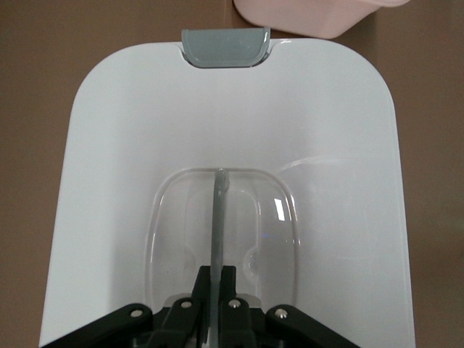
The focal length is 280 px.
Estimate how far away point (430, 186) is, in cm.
48.7
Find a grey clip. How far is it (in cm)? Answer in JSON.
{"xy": [218, 47], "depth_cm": 19.5}
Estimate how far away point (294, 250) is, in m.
0.189
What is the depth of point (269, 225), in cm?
19.5
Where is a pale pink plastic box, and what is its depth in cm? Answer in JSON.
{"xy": [317, 18], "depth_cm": 39.2}
